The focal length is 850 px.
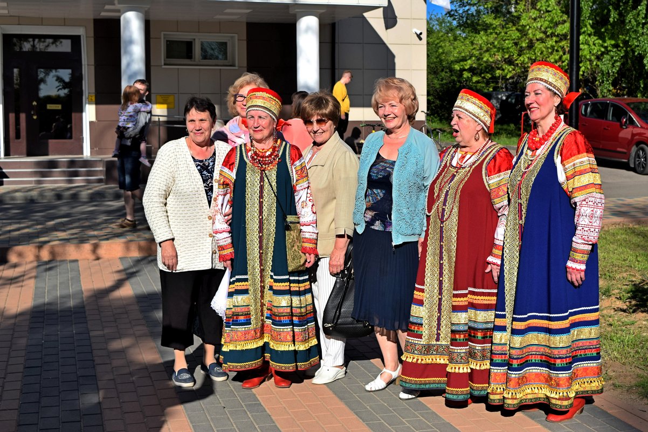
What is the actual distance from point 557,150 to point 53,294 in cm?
544

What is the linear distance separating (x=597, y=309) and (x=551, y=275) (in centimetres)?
34

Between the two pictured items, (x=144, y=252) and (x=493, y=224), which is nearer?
(x=493, y=224)

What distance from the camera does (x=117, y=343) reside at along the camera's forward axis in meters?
6.70

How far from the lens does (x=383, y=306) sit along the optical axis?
17.7 feet

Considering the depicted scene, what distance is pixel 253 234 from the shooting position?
17.8 ft

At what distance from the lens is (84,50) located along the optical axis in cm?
1962

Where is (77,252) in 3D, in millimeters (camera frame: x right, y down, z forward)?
(-2942, 431, 10164)

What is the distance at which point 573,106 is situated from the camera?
1006cm

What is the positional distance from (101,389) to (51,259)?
190 inches

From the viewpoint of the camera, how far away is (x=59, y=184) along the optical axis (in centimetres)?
1709

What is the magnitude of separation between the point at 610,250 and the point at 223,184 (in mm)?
6116

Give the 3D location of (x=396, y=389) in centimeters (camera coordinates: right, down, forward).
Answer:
(48, 115, 562)

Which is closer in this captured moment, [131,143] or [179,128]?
[131,143]

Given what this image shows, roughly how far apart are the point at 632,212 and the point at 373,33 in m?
9.98

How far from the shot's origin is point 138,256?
10.3 m

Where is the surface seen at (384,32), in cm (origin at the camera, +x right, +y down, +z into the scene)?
(152, -461, 2136)

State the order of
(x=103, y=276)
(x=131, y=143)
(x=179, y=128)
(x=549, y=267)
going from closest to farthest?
1. (x=549, y=267)
2. (x=103, y=276)
3. (x=131, y=143)
4. (x=179, y=128)

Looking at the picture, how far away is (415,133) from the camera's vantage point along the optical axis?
5426 mm

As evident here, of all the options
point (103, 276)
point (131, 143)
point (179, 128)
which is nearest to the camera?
point (103, 276)

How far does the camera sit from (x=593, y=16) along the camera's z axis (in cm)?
2762

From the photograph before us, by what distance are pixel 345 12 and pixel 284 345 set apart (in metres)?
14.9

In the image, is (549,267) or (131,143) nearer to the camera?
(549,267)
